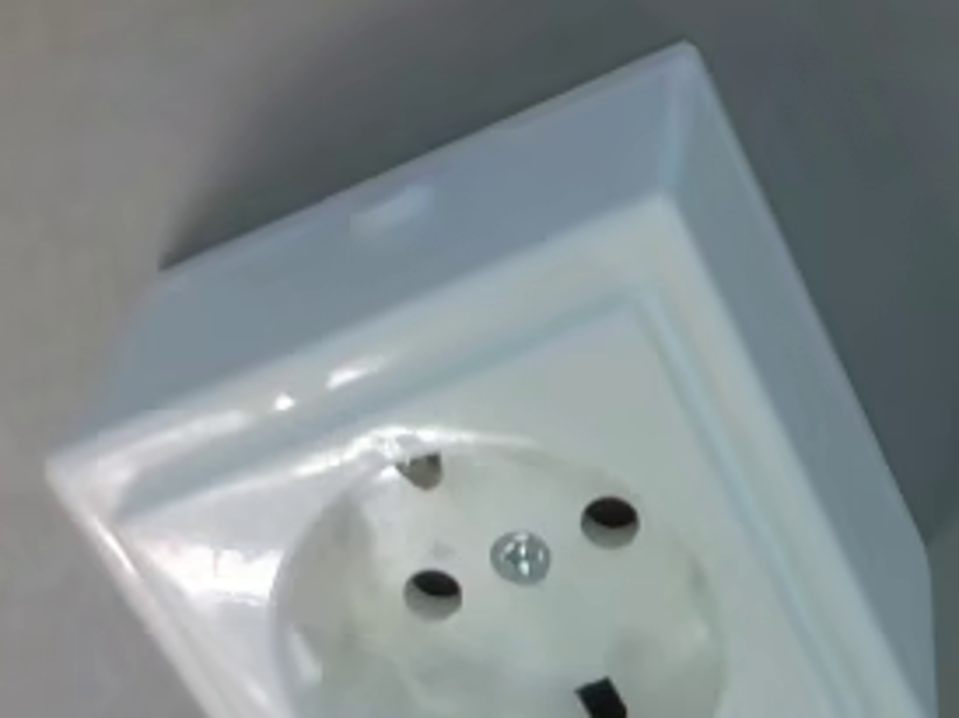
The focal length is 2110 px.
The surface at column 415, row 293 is 5 centimeters above the table.
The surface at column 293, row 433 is 5 centimeters above the table.
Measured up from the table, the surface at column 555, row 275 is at 5 centimeters.
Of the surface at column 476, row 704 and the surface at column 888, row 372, the surface at column 476, row 704 is higher.
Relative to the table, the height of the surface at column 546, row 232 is 4 centimeters.
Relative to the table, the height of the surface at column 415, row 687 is 4 centimeters.
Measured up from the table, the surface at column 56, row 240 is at 0 centimeters.
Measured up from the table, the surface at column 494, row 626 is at 3 centimeters.
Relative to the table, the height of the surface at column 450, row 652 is 3 centimeters.
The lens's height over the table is 21 centimeters.
